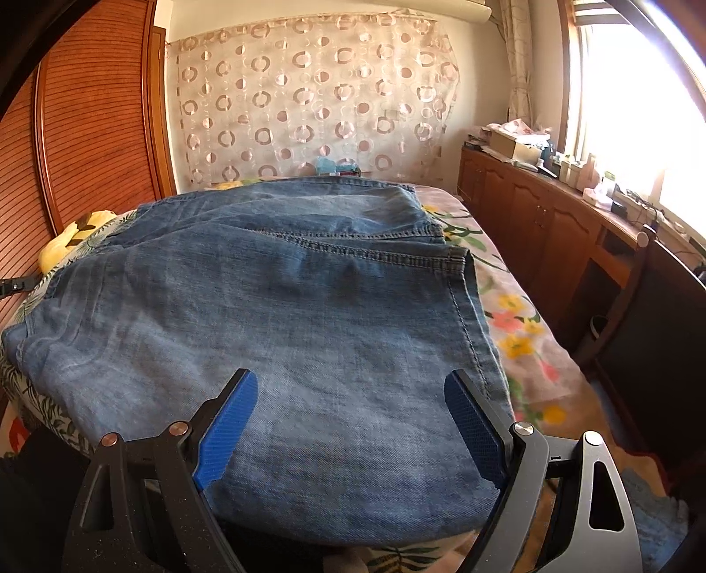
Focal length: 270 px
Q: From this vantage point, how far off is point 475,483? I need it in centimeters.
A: 8.8 centimeters
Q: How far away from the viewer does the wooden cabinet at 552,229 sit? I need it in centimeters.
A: 100.0 centimeters
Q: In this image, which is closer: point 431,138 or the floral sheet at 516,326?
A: The floral sheet at 516,326
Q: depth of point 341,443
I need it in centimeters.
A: 10.3 centimeters
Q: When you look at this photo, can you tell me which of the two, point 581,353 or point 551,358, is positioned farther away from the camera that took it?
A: Point 581,353
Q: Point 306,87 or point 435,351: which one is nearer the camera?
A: Point 435,351
